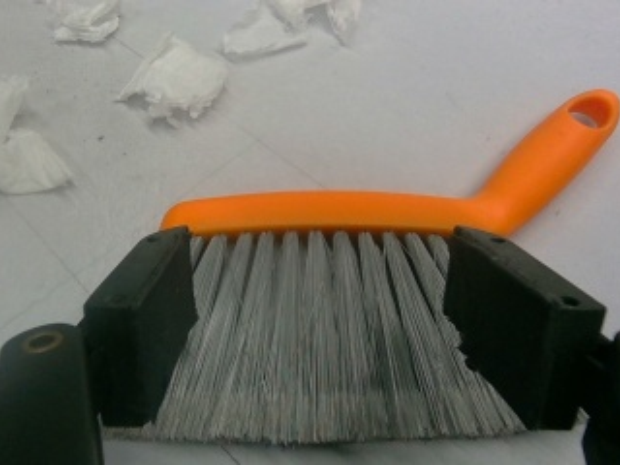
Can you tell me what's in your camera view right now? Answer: My black gripper fingers are on either side of the grey bristles of an orange-handled brush, which lies on a pale surface with some crumpled white scraps behind it.
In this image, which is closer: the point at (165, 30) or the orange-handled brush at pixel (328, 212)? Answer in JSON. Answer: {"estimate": "orange-handled brush at pixel (328, 212)"}
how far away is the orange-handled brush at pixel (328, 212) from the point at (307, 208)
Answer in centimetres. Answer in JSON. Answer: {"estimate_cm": 0.7}
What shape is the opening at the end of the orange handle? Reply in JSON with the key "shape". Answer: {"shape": "oval"}
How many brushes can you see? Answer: There is one brush.
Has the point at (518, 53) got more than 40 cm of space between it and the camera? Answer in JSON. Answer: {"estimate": false}
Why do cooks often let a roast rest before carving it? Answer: Resting helps the meat hold on to its juices, so it stays moist when it is carved.
